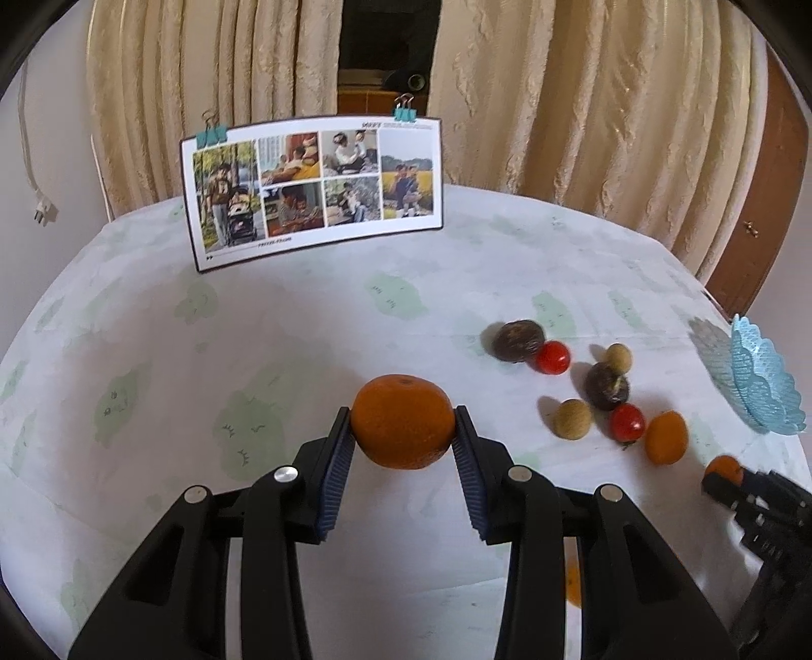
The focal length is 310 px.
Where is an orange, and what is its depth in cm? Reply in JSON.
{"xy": [401, 418], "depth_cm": 10.0}
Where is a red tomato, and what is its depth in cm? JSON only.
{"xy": [553, 358], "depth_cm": 20.8}
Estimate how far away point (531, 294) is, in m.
0.294
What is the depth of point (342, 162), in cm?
28.8
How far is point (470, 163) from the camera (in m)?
0.612
